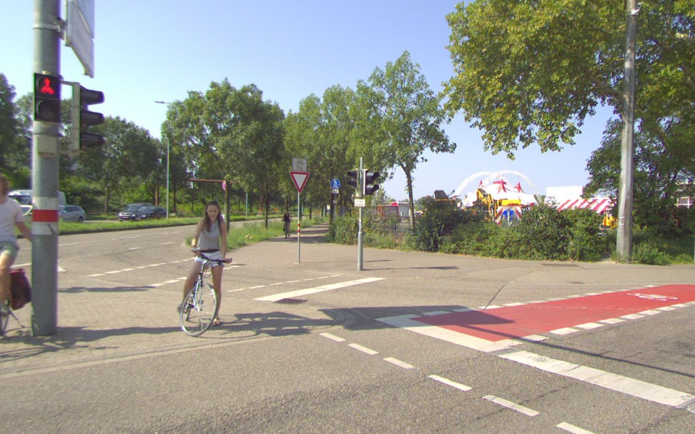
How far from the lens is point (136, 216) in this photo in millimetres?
41312

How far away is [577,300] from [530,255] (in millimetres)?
8754

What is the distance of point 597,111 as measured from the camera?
2566cm

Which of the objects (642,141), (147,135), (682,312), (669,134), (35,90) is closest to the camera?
(35,90)

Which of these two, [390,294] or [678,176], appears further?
[678,176]

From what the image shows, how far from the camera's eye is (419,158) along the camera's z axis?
63.6 ft

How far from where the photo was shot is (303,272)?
14.2 meters

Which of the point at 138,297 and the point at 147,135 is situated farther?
the point at 147,135

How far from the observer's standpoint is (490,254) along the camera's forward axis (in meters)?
18.5

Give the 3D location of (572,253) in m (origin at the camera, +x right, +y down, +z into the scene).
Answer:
(8.44, 1.31, 17.38)

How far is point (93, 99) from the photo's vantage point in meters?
6.37

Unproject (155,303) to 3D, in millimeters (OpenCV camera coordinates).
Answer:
(-3286, 1435, 8310)

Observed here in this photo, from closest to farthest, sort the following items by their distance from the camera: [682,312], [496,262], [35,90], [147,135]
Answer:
[35,90]
[682,312]
[496,262]
[147,135]

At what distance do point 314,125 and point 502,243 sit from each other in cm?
1699

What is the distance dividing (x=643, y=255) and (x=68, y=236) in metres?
25.4

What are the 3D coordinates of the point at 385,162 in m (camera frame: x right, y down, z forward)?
(1.57, -2.16, 19.48)

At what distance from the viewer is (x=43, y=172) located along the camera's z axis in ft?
162

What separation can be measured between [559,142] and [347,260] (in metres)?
9.85

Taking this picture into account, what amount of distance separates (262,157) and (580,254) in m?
17.2

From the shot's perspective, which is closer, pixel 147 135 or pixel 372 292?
pixel 372 292

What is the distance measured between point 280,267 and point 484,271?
639 centimetres

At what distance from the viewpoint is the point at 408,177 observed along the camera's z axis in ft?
69.8

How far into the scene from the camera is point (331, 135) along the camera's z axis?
31.7 meters
